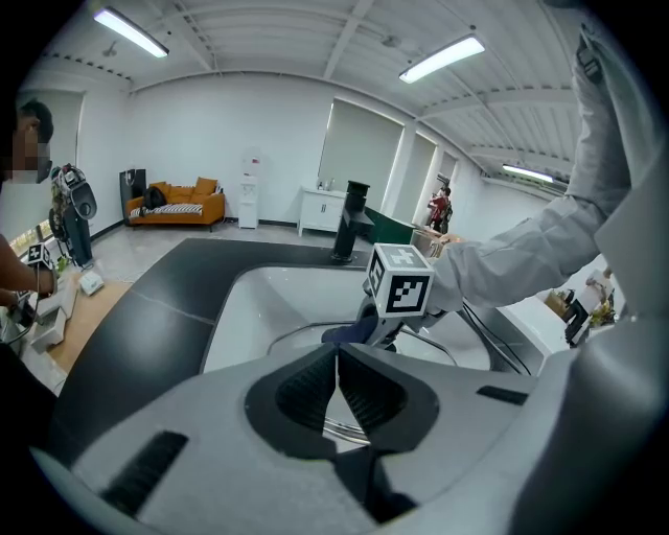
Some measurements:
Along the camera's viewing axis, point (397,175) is 285 centimetres out.
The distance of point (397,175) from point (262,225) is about 285 centimetres.
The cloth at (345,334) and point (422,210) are 405 centimetres apart.
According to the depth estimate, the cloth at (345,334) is 28 centimetres from the camera.
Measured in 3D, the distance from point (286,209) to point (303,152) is 105 centimetres.
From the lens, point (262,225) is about 268 centimetres away.
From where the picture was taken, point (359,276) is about 36 centimetres away.
